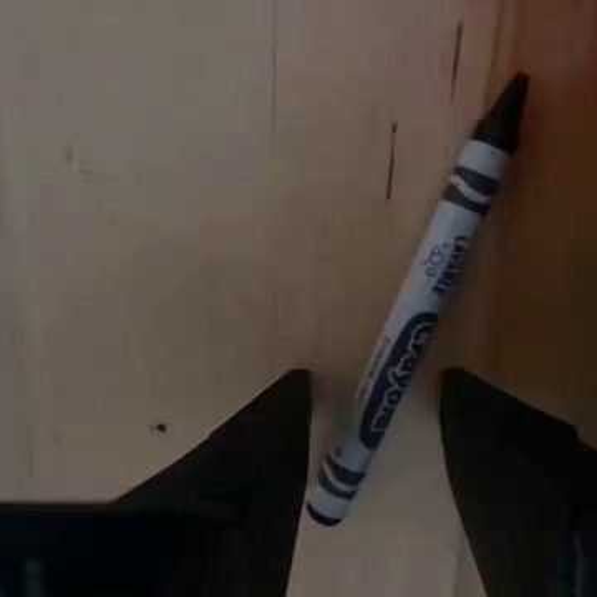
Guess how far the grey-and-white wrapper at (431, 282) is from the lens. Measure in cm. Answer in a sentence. The camera sees the grey-and-white wrapper at (431, 282) at a depth of 9.4 centimetres.
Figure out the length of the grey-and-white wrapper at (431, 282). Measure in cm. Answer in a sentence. Along its longest axis, the grey-and-white wrapper at (431, 282) measures 7.7 centimetres.
